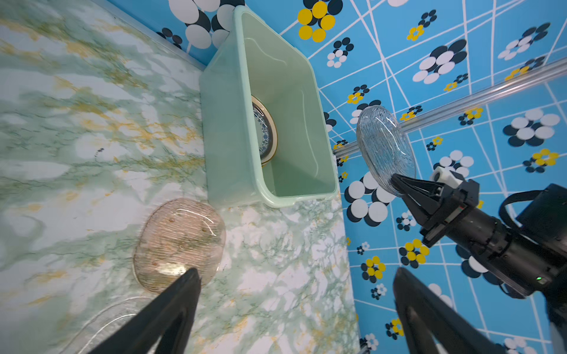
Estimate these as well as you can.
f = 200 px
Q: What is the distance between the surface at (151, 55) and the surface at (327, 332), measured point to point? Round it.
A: 32 inches
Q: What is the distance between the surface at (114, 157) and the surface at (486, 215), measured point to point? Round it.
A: 22 inches
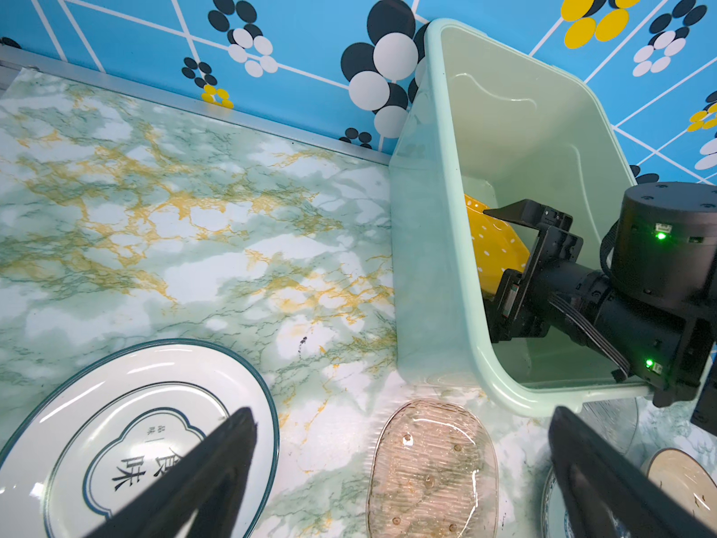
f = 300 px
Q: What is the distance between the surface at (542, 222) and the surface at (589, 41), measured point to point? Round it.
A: 10 inches
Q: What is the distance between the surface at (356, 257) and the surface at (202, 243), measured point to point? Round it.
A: 7 inches
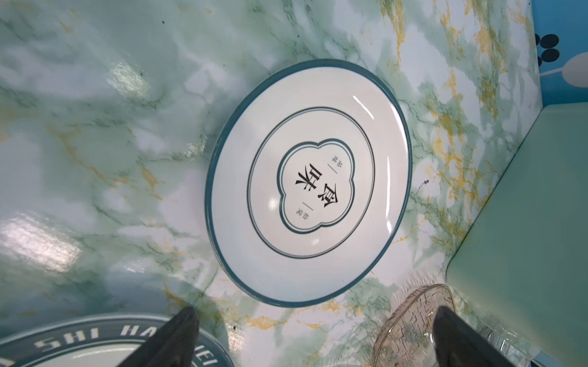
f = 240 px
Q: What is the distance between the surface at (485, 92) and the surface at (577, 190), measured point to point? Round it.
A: 6 inches
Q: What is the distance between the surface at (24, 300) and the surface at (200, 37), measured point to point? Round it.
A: 6 inches
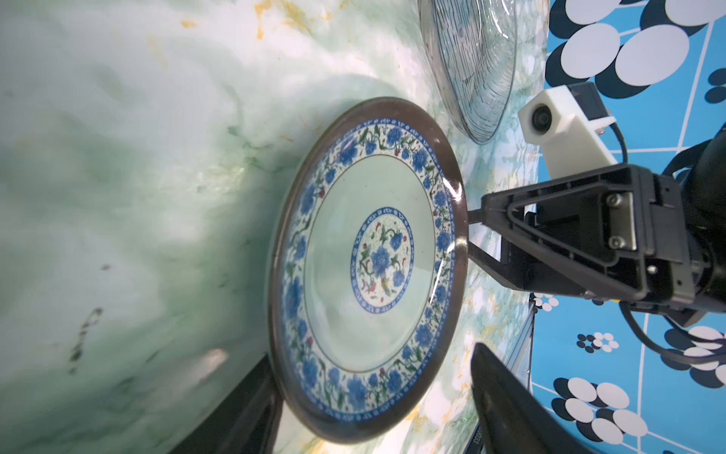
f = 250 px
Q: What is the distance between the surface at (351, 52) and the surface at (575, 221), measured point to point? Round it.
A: 6 inches
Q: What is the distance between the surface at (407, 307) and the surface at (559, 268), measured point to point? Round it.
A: 4 inches
